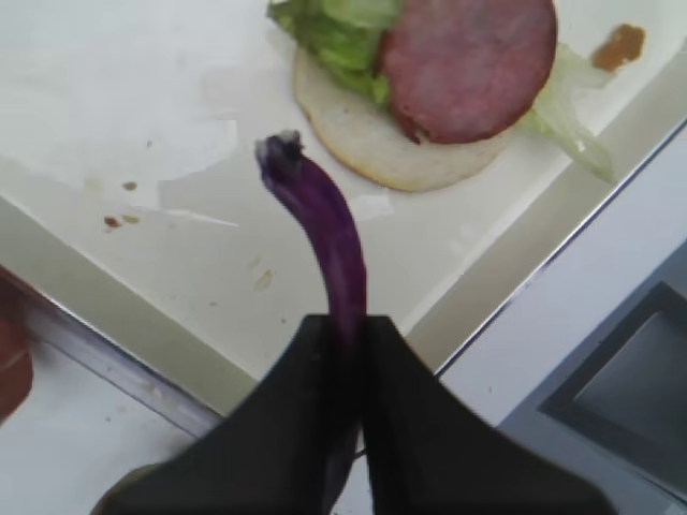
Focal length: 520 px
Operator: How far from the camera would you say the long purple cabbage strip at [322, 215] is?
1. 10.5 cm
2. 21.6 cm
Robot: 1
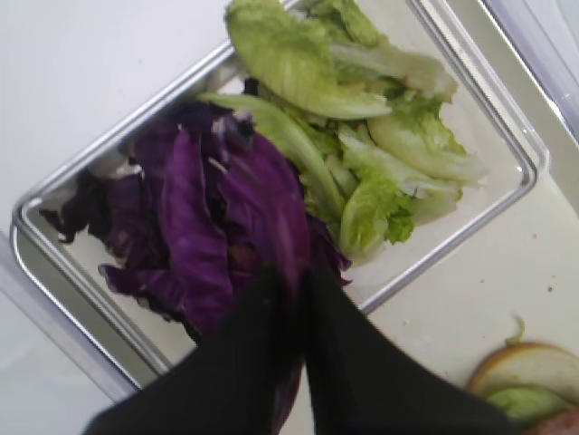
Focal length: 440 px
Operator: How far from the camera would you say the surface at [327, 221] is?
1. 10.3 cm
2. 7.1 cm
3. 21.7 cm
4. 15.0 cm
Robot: 3
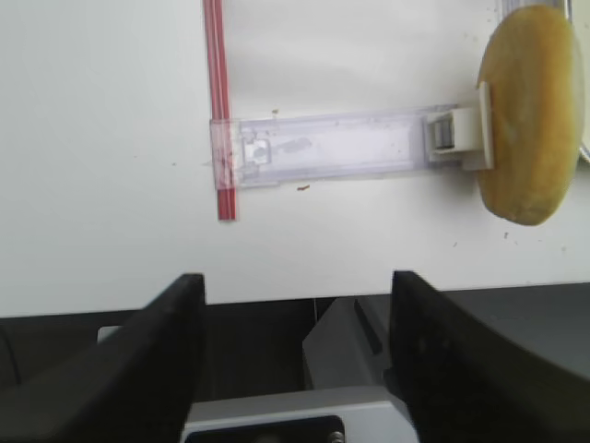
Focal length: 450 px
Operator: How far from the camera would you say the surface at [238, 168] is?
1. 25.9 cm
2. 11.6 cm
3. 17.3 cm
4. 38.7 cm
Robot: 1
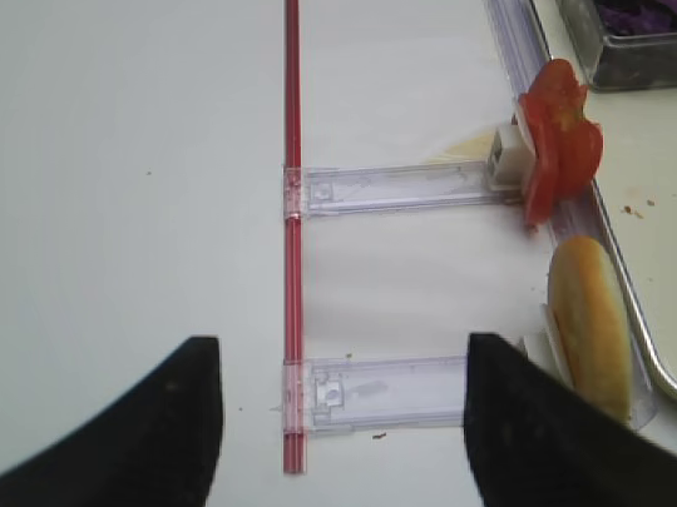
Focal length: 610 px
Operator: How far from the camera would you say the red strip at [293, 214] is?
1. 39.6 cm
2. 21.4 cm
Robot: 1
